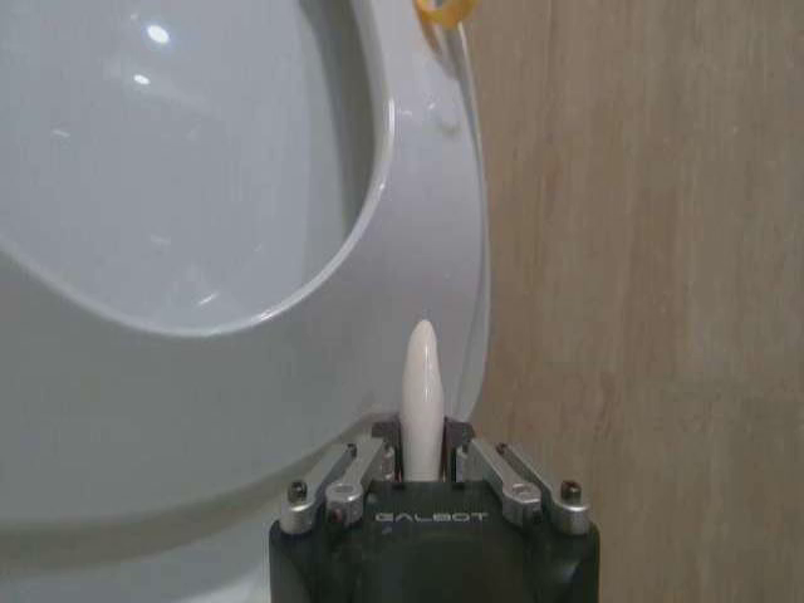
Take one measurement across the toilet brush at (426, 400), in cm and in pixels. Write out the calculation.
Actual size ≈ 1.9 cm
Opposite edges: (401, 400), (444, 400)
Size in the image = 444 - 401 = 43 px
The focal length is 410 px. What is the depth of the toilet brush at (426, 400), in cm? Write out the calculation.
Distance = focal length · actual size / size in the image = 410 · 1.9 / 43 = 18.1 cm
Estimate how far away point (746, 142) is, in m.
0.423
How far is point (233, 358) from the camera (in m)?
0.174
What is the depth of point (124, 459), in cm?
16.6
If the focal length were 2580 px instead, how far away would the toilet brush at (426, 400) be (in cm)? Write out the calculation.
Distance = focal length · actual size / size in the image = 2580 · 1.9 / 43 = 114.0 cm
